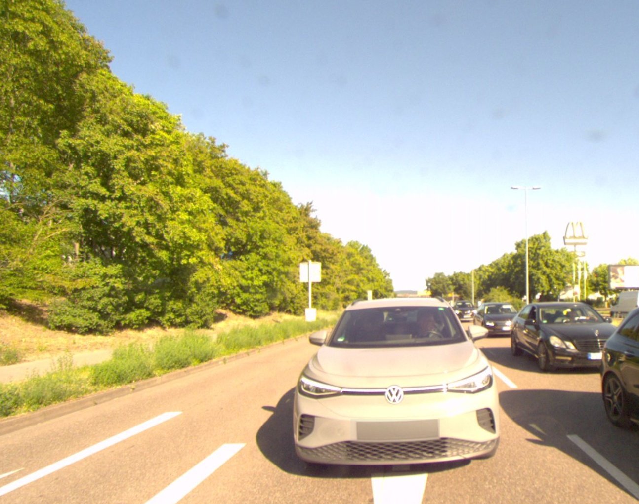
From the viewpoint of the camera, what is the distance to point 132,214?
15583mm

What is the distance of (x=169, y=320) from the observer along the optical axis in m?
20.8

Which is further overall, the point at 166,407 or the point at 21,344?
the point at 21,344

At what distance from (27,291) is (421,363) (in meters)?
14.8

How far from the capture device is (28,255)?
16.9m

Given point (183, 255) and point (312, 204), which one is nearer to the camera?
point (183, 255)

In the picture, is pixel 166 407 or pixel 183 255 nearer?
pixel 166 407

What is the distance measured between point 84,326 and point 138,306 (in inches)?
103

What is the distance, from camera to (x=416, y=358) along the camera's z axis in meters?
4.40

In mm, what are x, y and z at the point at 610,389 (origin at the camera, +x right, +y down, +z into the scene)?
(3457, 1614, 4632)

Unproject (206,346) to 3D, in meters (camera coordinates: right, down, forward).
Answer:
(-2.81, 2.55, 12.54)

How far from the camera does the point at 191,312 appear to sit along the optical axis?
21303mm

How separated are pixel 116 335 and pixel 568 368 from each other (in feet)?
50.6

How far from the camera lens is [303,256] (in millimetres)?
40499

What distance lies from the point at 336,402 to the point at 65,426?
226 inches

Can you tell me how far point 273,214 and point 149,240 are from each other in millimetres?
16451

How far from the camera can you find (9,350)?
13358 millimetres

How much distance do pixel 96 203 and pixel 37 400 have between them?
982cm

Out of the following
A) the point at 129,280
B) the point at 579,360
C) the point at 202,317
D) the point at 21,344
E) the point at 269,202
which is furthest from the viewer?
the point at 269,202

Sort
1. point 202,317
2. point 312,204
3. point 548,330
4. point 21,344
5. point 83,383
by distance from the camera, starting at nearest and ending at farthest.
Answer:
1. point 548,330
2. point 83,383
3. point 21,344
4. point 202,317
5. point 312,204

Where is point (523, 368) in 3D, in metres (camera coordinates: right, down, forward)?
(4.84, 2.73, 9.68)

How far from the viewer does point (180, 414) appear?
7.73 m

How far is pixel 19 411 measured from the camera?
23.7ft
